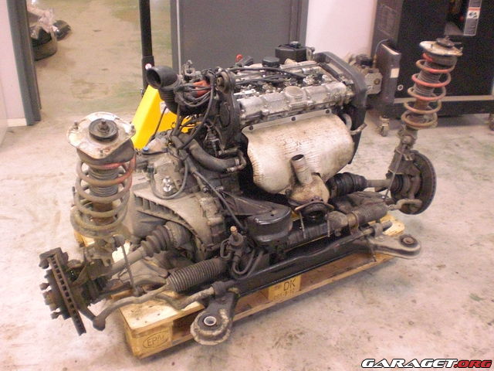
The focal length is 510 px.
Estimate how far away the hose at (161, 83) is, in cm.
177.0
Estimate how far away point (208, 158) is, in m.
1.795
